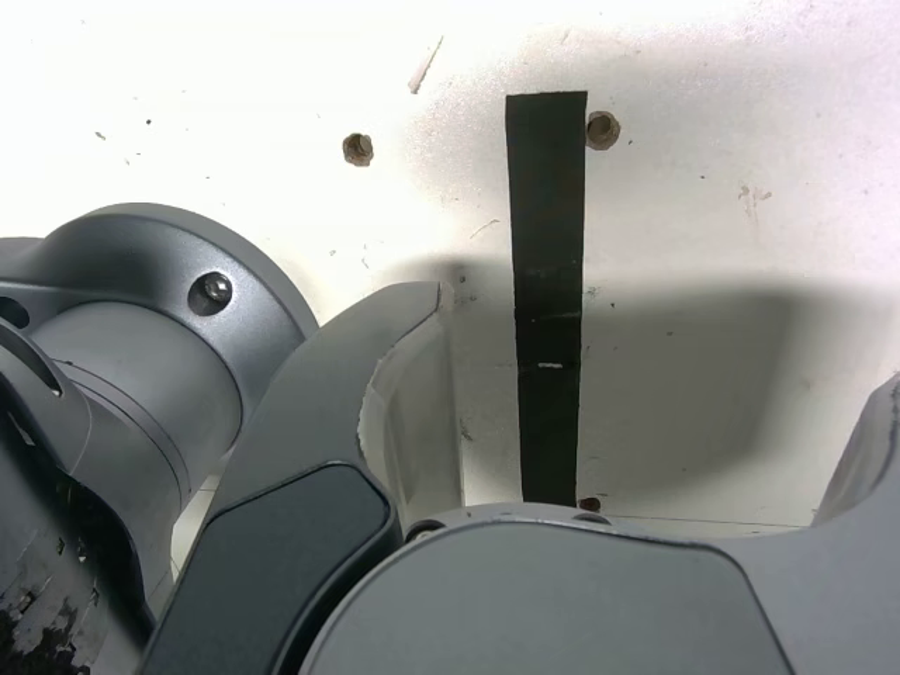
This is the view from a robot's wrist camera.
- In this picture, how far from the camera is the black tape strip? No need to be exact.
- approximately 14 cm
